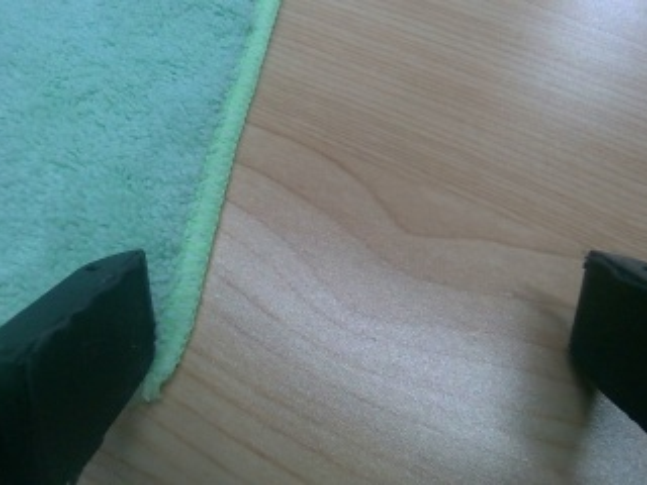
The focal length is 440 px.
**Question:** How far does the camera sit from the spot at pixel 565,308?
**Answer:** 0.101 metres

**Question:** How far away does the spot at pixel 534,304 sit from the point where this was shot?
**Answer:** 0.101 metres

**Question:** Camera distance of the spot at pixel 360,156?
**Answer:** 0.120 metres

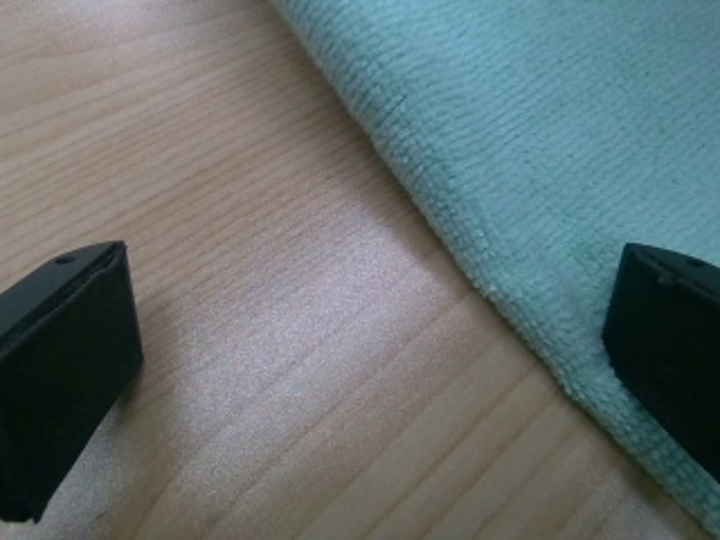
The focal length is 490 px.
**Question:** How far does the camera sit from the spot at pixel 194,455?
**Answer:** 0.088 metres

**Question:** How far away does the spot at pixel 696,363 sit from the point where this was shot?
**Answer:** 0.071 metres

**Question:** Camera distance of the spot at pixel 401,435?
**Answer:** 0.092 metres

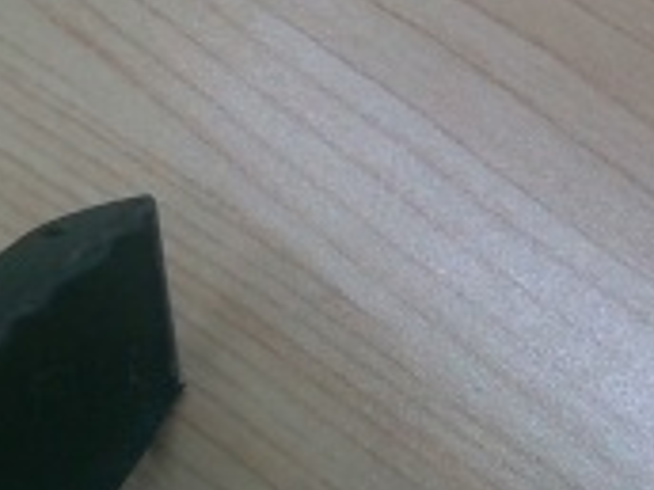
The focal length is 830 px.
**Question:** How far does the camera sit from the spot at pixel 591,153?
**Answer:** 0.104 metres

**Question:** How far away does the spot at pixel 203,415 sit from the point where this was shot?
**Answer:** 0.103 metres

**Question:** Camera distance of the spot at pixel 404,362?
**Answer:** 0.100 metres

